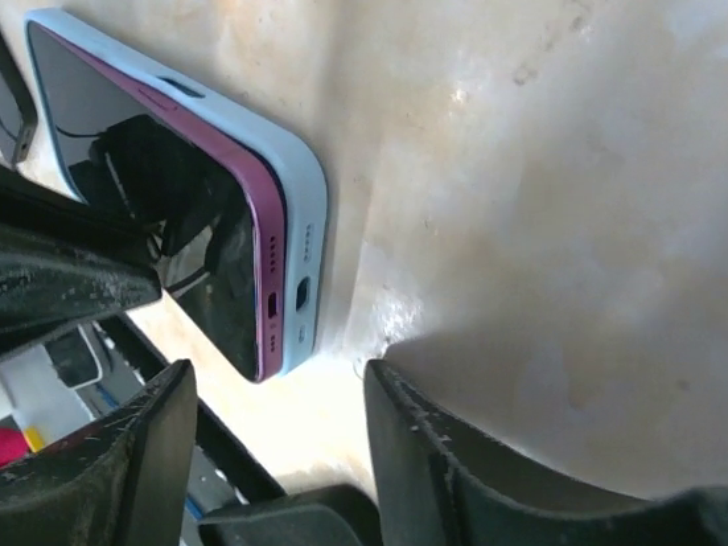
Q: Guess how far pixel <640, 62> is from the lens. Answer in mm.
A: Roughly 83 mm
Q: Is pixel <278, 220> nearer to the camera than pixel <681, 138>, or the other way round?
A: Pixel <681, 138>
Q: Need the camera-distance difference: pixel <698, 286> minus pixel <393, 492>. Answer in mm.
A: Roughly -21 mm
